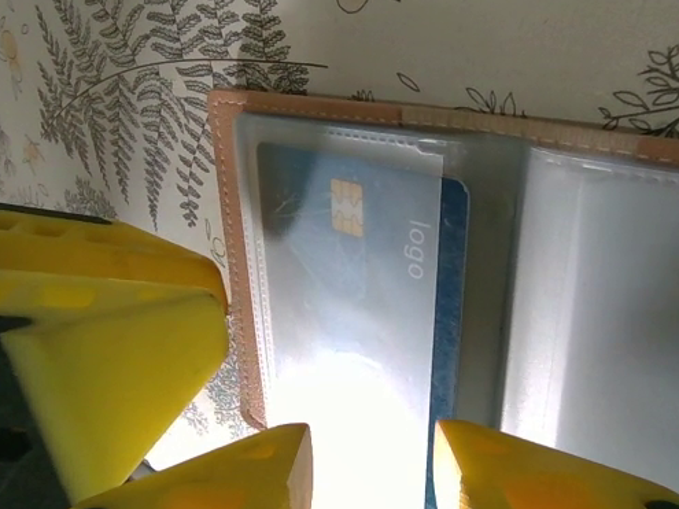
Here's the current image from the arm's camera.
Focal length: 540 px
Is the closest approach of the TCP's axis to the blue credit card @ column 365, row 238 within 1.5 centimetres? No
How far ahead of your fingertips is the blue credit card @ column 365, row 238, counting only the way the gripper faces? Around 2.9 centimetres
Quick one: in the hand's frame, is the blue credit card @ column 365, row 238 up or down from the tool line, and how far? 2.7 centimetres up
